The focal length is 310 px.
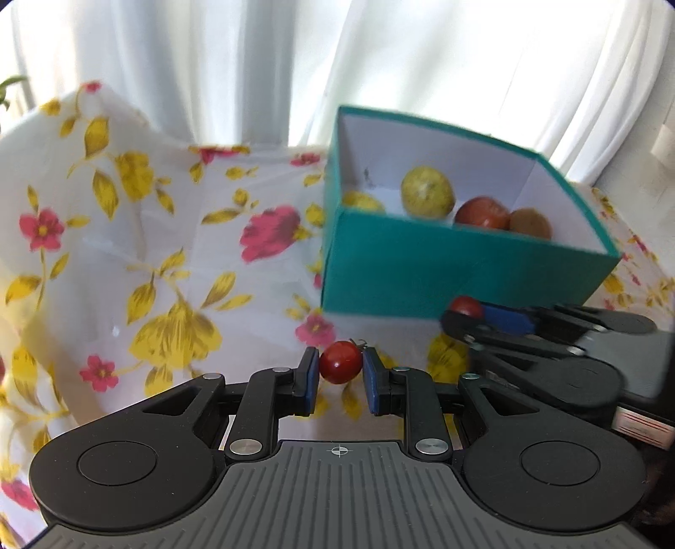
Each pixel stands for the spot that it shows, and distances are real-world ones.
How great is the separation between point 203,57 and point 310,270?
35.7cm

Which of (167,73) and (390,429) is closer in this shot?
(390,429)

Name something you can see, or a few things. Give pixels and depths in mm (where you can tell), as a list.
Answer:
- brown fruit (529, 222): 282 mm
- box (444, 270): 224 mm
- yellow-green fruit (427, 196): 337 mm
- yellow fruit (363, 202)
- red cherry tomato (341, 362): 132 mm
- red fruit (481, 213): 318 mm

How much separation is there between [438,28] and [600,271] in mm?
378

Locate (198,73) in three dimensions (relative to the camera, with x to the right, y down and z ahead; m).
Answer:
(-0.207, -0.303, 0.359)

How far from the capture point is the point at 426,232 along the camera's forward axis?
196 millimetres

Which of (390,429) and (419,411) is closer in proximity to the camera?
(419,411)

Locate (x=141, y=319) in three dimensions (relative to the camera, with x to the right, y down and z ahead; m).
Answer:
(-0.167, 0.035, 0.226)

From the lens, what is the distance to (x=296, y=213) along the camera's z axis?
0.349 metres

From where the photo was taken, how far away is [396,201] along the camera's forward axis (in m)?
0.392

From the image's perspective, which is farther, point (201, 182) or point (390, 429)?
point (201, 182)

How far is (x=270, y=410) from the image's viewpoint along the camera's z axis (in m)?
0.075

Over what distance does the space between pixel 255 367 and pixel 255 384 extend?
0.149 meters

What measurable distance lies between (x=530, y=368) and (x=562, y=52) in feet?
1.853

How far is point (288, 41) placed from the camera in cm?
31.2

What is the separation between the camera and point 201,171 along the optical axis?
36.8cm

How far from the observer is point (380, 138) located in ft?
1.156

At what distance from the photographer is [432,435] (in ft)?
0.212
